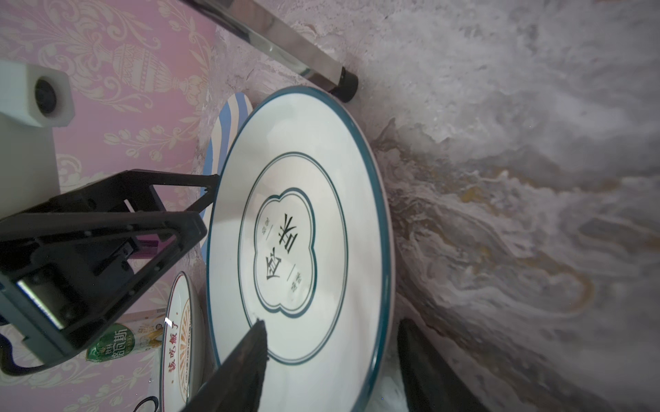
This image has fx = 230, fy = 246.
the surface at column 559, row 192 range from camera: 68 mm
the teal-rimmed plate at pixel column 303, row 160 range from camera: 150 mm
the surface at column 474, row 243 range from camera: 83 mm
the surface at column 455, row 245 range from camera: 88 mm
